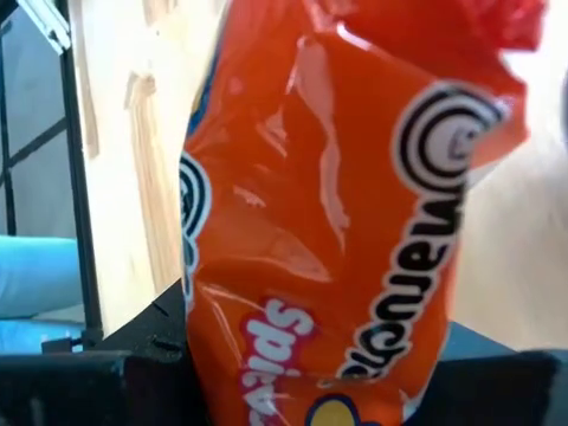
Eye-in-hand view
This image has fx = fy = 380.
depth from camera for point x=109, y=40 approx. 13.3 inches
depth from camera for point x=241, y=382 approx. 2.5 inches
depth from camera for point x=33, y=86 approx. 74.6 inches
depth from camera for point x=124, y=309 approx. 11.5 inches
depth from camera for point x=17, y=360 approx. 1.3 inches
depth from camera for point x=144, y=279 approx. 11.2 inches
